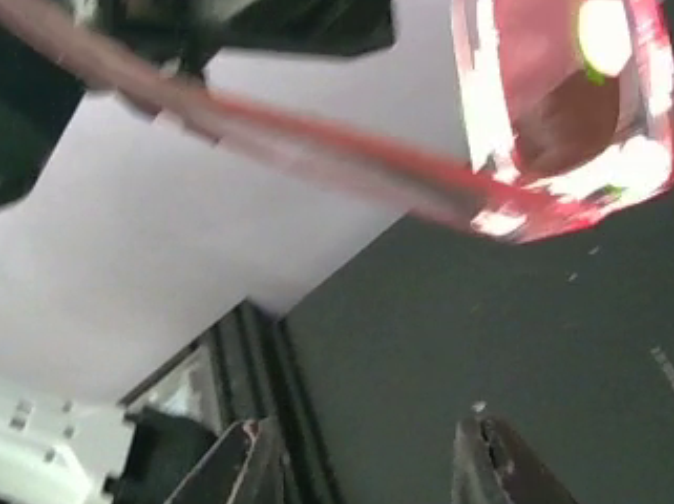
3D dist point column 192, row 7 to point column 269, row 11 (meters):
0.025
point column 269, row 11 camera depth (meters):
0.210
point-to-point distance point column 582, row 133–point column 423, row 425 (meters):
0.469
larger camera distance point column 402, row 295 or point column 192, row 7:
point column 402, row 295
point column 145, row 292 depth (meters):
0.846
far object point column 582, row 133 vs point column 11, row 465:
point column 11, row 465
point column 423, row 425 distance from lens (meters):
0.596
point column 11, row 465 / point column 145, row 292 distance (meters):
0.368
